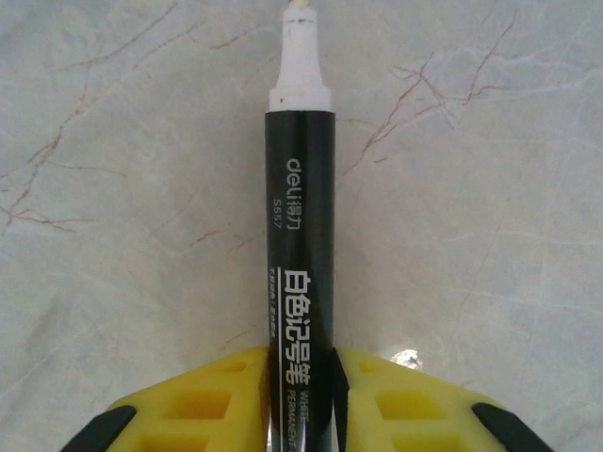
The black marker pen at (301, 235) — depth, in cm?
That's 7.2 cm.
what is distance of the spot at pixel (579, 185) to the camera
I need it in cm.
It's about 9.5 cm away.
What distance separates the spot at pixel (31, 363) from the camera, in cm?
It's 9.1 cm away.
